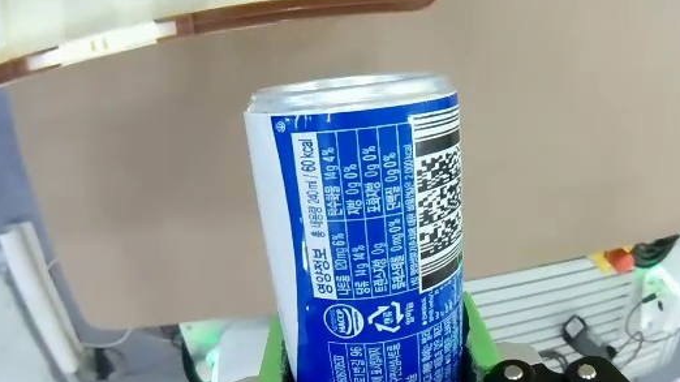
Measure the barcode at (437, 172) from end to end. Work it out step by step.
Actual span ≈ 3.9 cm
Endpoints: (434, 112), (444, 279)
Apparent span = sqrt((444 - 434)^2 + (279 - 112)^2) = 167 px
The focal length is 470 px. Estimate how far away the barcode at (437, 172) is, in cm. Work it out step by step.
Depth = focal length * actual span / apparent span = 470 * 3.9 / 167 = 11.0 cm
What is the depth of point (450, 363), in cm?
11.9
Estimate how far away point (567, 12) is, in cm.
45.0
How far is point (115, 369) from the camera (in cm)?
172.5
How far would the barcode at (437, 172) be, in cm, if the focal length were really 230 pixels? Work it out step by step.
Depth = focal length * actual span / apparent span = 230 * 3.9 / 167 = 5.4 cm
